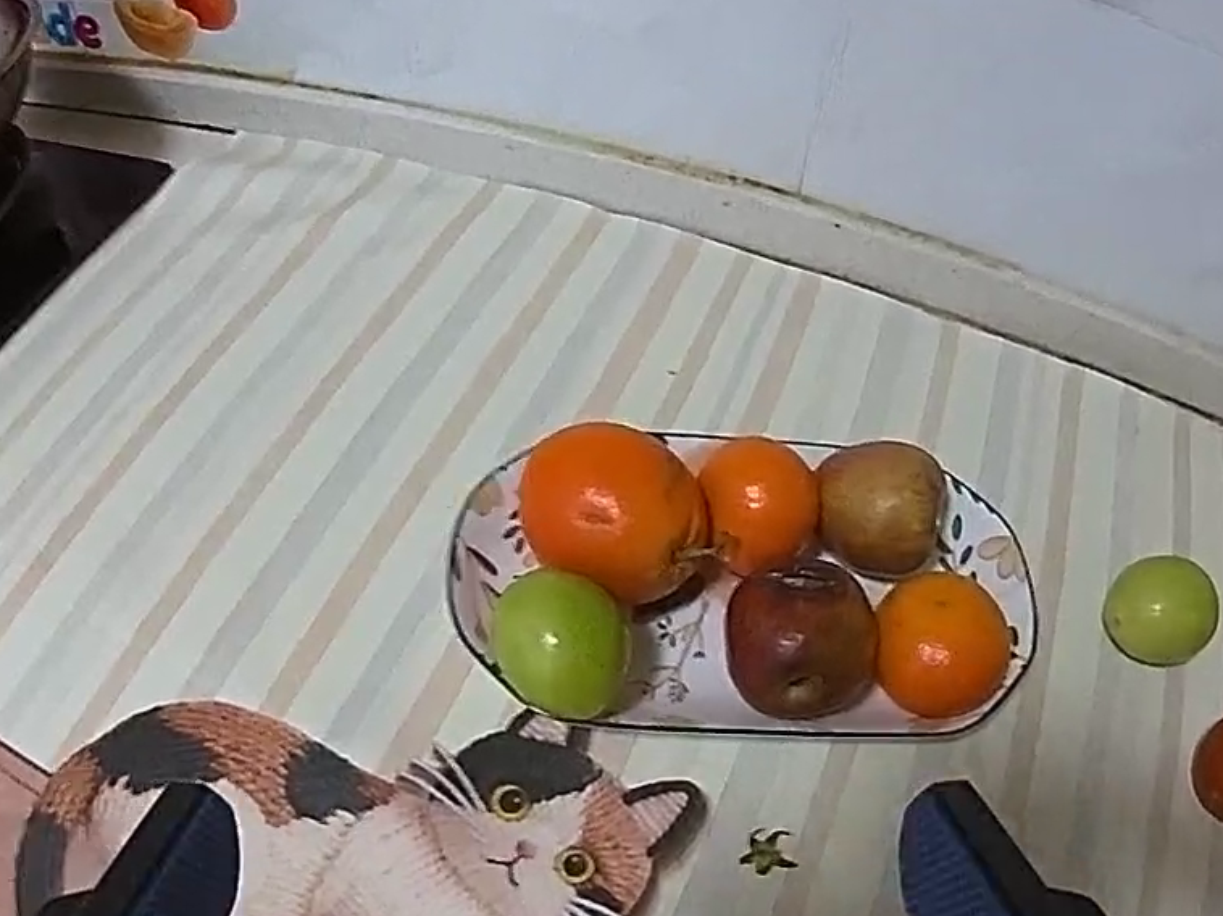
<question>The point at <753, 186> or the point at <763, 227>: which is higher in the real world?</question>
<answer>The point at <753, 186></answer>
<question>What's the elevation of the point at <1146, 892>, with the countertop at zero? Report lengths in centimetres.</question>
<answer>Approx. 0.0 centimetres</answer>
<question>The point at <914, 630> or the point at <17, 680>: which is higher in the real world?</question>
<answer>The point at <914, 630></answer>
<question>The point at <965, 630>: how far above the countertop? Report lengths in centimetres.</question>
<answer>Approx. 5.9 centimetres</answer>
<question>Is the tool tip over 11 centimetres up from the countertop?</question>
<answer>Yes</answer>
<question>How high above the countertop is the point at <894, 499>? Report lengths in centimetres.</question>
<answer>Approx. 6.4 centimetres</answer>
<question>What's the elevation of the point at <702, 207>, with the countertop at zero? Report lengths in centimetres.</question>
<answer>Approx. 2.3 centimetres</answer>
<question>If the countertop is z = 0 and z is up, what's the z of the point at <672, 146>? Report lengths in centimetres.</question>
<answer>Approx. 5.5 centimetres</answer>
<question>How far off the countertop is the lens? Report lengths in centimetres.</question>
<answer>Approx. 40.0 centimetres</answer>
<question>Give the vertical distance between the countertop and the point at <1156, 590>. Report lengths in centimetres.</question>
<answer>Approx. 4.4 centimetres</answer>
